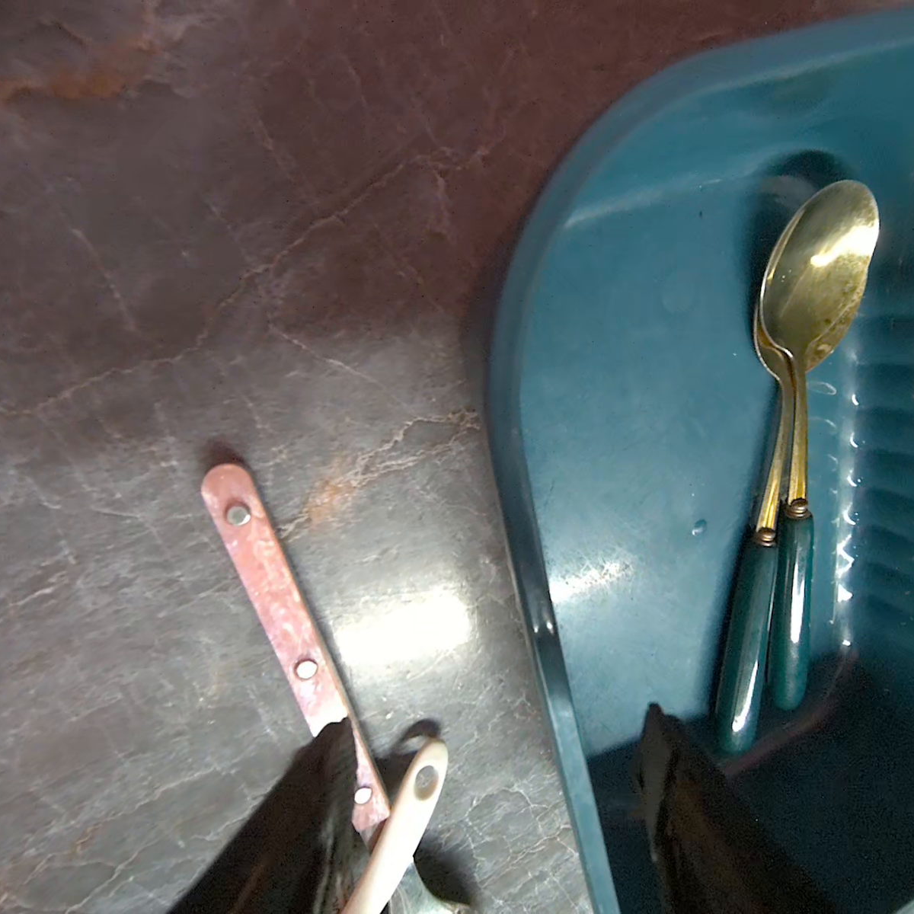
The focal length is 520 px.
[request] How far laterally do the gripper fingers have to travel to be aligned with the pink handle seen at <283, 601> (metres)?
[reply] Left 0.058 m
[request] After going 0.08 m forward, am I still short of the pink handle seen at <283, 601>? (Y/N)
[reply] N
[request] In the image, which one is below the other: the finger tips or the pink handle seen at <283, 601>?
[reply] The finger tips
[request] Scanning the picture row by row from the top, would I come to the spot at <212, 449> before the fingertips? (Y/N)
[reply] Y
